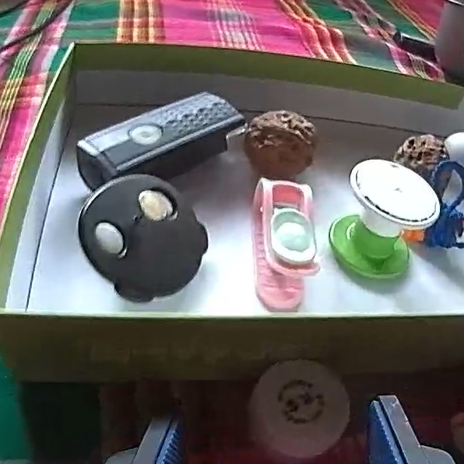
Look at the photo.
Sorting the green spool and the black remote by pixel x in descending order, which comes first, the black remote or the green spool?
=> the green spool
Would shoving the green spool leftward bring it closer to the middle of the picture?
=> yes
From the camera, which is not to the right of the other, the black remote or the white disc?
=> the black remote
